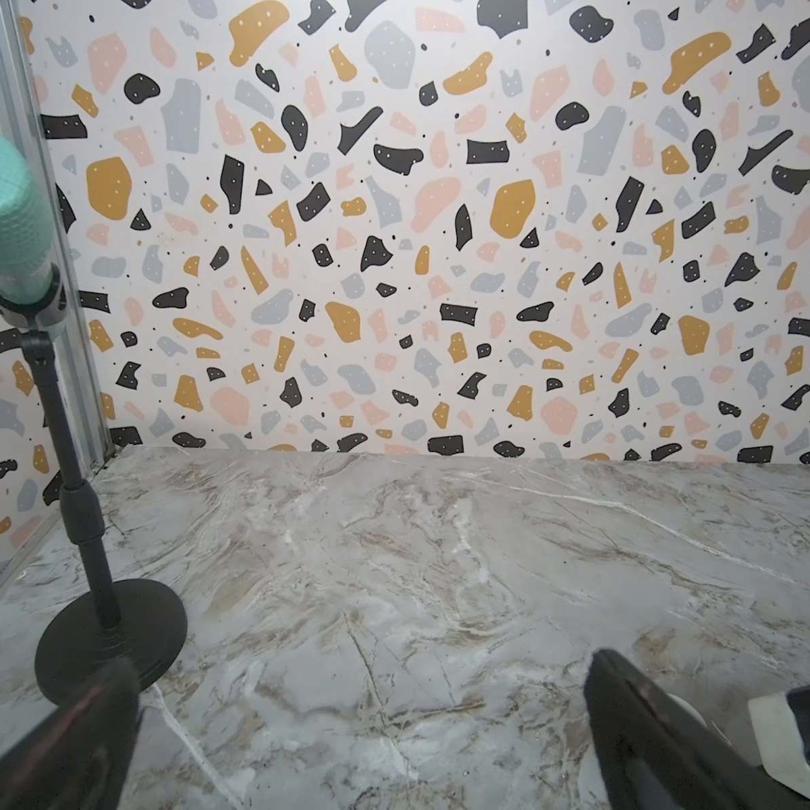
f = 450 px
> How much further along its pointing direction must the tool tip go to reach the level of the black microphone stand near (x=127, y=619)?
Approx. 22.1 centimetres.
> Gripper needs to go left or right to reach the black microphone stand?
Should be left.
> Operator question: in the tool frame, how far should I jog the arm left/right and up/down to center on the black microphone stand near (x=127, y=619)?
You'd move 19.6 centimetres to the left and 22.6 centimetres down.
